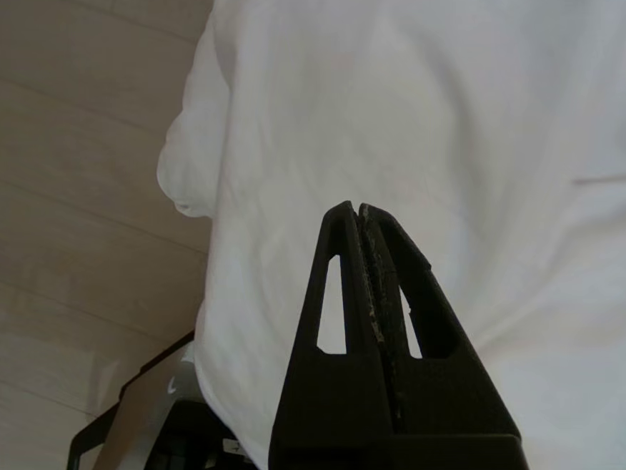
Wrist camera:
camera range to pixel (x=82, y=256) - 99.0 centimetres
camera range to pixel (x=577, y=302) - 27.4 centimetres
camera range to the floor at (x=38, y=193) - 99.7 centimetres
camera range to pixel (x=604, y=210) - 24.5 centimetres
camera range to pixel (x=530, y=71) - 24.7 centimetres
